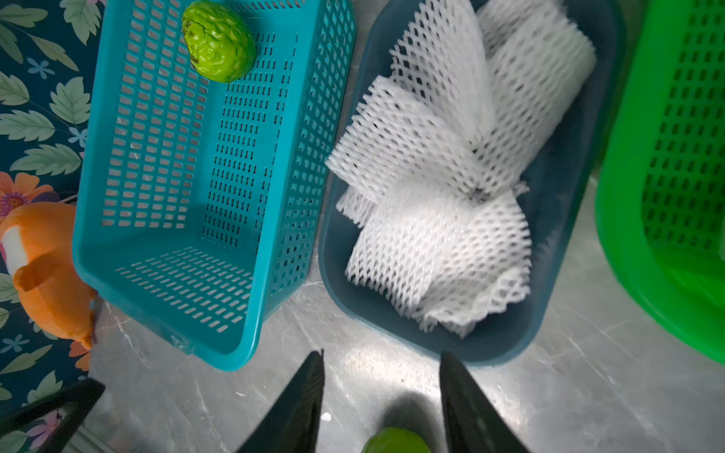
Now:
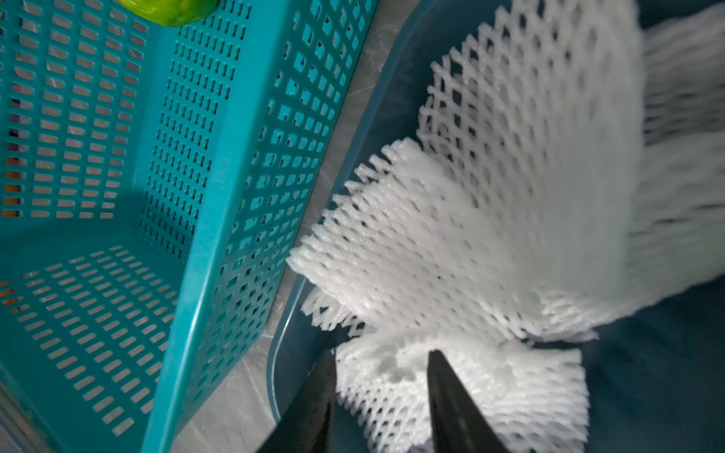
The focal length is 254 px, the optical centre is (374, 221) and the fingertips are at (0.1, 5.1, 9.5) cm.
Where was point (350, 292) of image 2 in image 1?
[364, 180]
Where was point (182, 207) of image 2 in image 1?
[236, 205]
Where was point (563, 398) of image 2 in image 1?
[511, 224]
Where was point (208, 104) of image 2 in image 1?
[251, 128]
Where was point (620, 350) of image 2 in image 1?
[539, 211]
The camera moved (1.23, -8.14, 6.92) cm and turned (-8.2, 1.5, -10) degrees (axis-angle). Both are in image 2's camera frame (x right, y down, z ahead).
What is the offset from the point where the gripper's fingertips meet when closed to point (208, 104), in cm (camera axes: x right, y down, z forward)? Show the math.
Match in image 1: (251, 128)
Lens distortion: small
Corrected for the turn = (251, 128) rotated by (8.2, -1.5, 10) degrees = (256, 60)
Shift in x = 256 − 208 = 48 px
Pixels from centre = 256 − 374 = -118 px
Depth = (focal length × move right − pixels from centre × move ahead) / shift = (254 × 1.23 − (-118) × 6.92) / 48 = (312.42 − (-816.56)) / 48 = 1128.98 / 48 = 23.5 cm
Right of the camera ≈ -15.4 cm
Down from the camera ≈ -10.2 cm
From the fingertips = (right, down, depth) − fingertips = (-15.4, -10.2, 23.5) − (0.1, 5.1, 9.5) = (-15.5, -15.3, 14.0) cm
Between the fingers? no
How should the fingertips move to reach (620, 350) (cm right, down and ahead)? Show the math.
Match in image 1: (539, 211)
Lens distortion: small
Corrected for the turn = (539, 211) rotated by (8.2, -1.5, 10) degrees = (533, 203)
Shift in y = 203 − 350 = -147 px
Pixels from centre = 203 − 221 = -18 px
Depth = (focal length × move down − pixels from centre × move ahead) / shift = (254 × (-8.14) − (-18) × 6.92) / (-147) = (-2067.56 − (-124.56)) / (-147) = -1943 / (-147) = 13.2 cm
Right of the camera ≈ 12.8 cm
Down from the camera ≈ 6.3 cm
From the fingertips = (right, down, depth) − fingertips = (12.8, 6.3, 13.2) − (0.1, 5.1, 9.5) = (12.7, 1.2, 3.7) cm
Between the fingers? no
